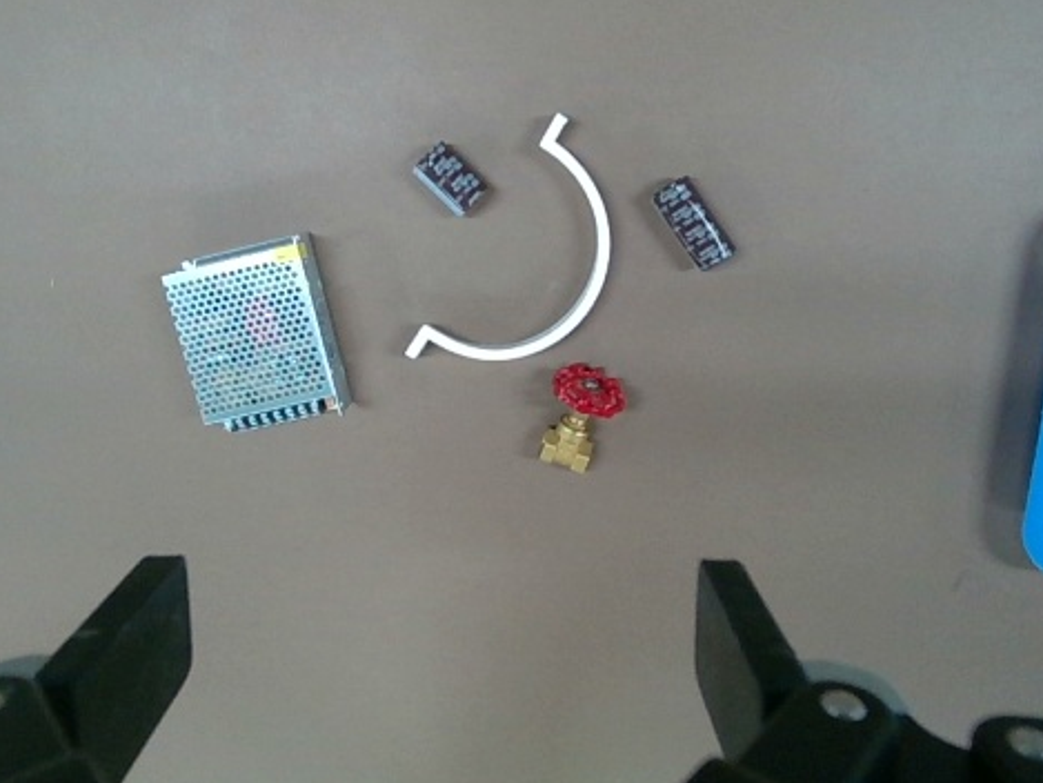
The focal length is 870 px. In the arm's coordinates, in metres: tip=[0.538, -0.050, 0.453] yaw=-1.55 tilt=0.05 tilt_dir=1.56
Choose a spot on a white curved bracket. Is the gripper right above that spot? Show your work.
White curved bracket: at (537, 343)
Going straight down, the gripper lands at: (512, 311)
Offset right in the picture ≈ 0.018 m
Offset up in the picture ≈ -0.020 m
Picture right, in the arm's axes = (cos(yaw), sin(yaw)) = (cos(-1.55), sin(-1.55)) = (0.021, -1.000)
Picture up, in the arm's axes = (-sin(yaw), cos(yaw)) = (1.000, 0.021)
Move = offset right × picture right + offset up × picture up = 0.018 × (0.021, -1.000) + (-0.020) × (1.000, 0.021) = (-0.020, -0.018) m
Goal = tip + move = (0.538, -0.050) + (-0.020, -0.018) = (0.518, -0.068) m
Length of the move = √((-0.020)² + (-0.018)²) = 0.027 m
Lined up (within 0.02 m)? 0.027 ≥ 0.02, so no
